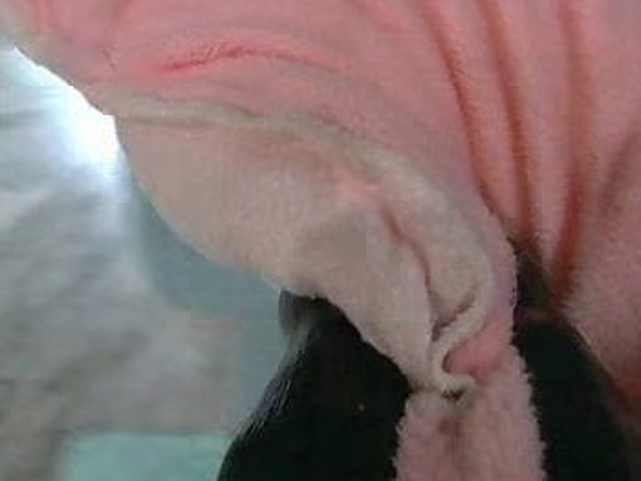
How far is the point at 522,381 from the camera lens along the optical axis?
0.198 ft

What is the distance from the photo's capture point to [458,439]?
59 mm

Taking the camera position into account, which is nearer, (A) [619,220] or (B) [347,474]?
(B) [347,474]

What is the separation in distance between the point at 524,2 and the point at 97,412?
0.95 metres

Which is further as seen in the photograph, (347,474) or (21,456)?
(21,456)

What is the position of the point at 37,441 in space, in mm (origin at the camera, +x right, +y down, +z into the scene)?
(-342, 245, 936)

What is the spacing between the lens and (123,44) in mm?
103

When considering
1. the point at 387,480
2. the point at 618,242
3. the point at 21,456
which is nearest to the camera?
the point at 387,480

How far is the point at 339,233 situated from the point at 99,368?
40.36 inches

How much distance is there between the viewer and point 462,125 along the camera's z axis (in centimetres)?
9.0

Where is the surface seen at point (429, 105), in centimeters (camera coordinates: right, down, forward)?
(1.3, -1.6, 8.7)

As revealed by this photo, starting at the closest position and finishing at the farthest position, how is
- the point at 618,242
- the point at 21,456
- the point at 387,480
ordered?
the point at 387,480
the point at 618,242
the point at 21,456

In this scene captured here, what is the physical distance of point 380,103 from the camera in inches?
3.06

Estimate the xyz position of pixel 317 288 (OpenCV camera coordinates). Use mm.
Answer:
(0, 4, 68)

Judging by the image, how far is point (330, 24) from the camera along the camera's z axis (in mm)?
91

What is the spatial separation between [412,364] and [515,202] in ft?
0.11

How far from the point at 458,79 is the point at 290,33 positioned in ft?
0.07

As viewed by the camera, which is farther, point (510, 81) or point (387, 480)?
point (510, 81)

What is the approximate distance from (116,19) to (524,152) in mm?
62

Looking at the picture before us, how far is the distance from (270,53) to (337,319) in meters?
0.04

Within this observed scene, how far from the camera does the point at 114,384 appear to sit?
1.01 meters

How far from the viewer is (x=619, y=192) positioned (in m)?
0.09

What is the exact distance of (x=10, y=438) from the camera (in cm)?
94.0
